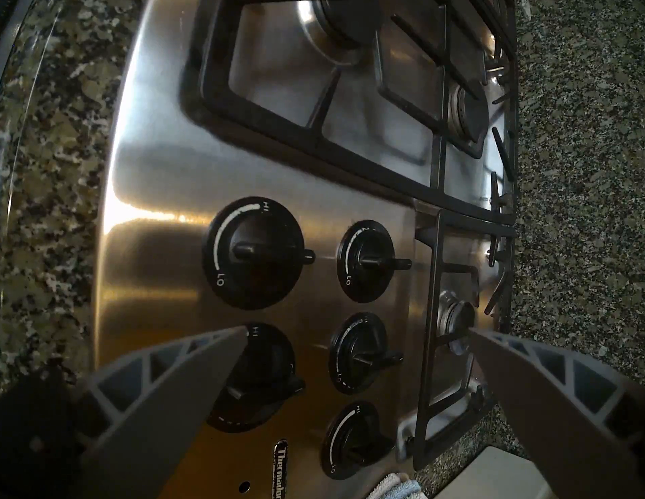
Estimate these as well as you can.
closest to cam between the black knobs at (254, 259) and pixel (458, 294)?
black knobs at (254, 259)
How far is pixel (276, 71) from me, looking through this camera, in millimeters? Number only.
225
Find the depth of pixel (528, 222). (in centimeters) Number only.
50.2
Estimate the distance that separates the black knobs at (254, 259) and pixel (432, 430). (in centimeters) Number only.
27.9
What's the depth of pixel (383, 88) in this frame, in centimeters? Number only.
24.7
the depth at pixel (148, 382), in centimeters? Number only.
7.6
